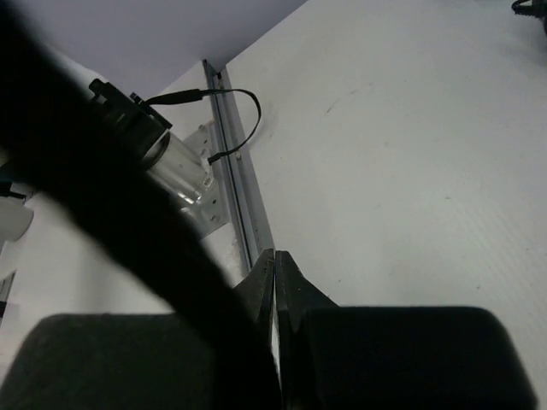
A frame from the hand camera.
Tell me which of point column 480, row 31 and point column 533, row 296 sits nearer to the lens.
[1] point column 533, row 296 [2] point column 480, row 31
1
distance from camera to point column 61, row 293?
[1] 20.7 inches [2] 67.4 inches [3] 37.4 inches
1
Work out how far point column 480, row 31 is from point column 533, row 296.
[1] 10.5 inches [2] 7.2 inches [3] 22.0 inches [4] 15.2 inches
1
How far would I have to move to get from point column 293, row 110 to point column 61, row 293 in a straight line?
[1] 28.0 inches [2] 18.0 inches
2
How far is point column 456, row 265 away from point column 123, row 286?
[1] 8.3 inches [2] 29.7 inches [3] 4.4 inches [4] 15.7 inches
4
